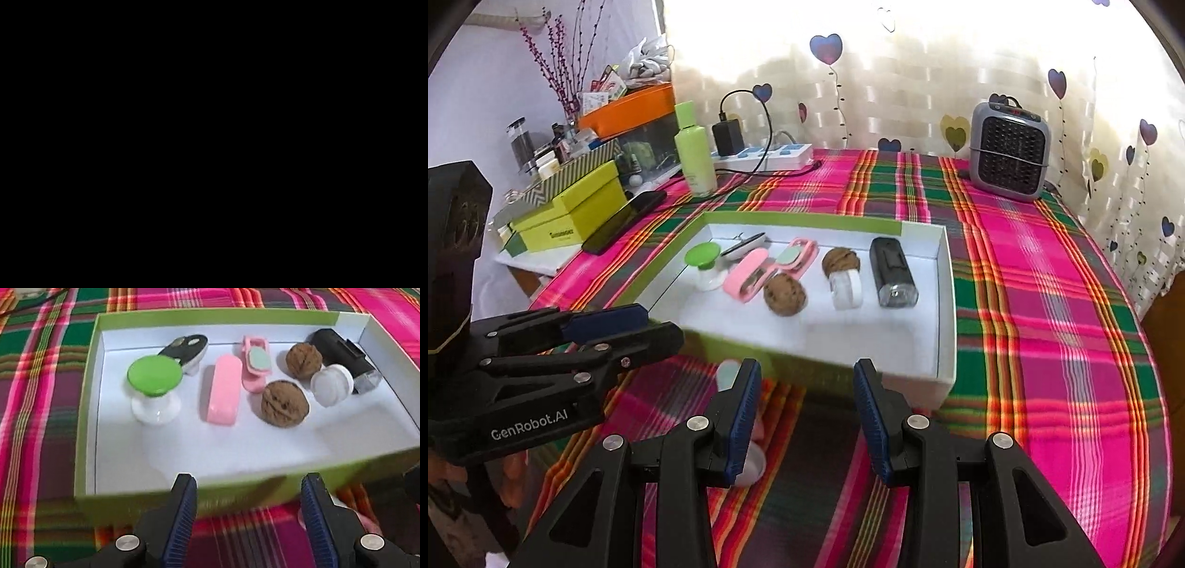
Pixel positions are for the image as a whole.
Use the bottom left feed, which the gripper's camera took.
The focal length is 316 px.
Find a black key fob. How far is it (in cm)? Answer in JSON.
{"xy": [187, 349], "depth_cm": 21.3}
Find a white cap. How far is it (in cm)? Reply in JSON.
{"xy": [331, 385], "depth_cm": 21.6}
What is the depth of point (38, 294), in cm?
27.4
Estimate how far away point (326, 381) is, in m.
0.218
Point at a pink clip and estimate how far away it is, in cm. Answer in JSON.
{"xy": [255, 361], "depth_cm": 21.4}
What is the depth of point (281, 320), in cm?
25.3
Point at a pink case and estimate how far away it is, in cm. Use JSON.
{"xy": [223, 395], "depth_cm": 18.9}
